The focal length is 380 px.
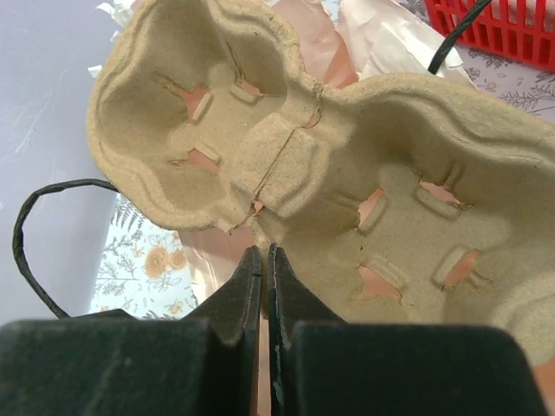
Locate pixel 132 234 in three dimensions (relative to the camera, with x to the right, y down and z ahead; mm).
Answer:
(-222, 40, 573)

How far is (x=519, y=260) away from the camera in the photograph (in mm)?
133

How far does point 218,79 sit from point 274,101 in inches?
1.23

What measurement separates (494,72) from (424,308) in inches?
13.60

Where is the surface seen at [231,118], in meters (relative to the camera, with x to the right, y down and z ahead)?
(-0.024, -0.046, 0.193)

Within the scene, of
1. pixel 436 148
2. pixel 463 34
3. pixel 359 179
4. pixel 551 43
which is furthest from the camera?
pixel 463 34

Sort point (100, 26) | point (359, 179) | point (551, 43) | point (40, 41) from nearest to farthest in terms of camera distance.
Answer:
point (359, 179)
point (551, 43)
point (40, 41)
point (100, 26)

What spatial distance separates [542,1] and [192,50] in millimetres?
284

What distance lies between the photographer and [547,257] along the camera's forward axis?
0.12m

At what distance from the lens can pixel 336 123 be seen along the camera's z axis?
0.14 m

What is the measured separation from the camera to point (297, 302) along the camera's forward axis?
0.09m

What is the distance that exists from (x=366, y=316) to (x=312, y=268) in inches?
1.21

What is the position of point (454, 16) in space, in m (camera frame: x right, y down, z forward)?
(0.179, -0.194, 0.381)

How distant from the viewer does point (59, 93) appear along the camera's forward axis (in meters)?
0.58

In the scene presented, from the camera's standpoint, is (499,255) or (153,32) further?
(153,32)

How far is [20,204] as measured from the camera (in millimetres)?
529

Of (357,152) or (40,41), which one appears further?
(40,41)

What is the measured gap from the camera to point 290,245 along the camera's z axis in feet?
0.51

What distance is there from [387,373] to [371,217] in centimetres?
14.3

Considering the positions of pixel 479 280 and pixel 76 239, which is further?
pixel 76 239

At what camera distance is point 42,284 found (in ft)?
1.83

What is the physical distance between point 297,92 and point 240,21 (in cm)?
4.2

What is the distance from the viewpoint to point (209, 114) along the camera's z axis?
193 mm
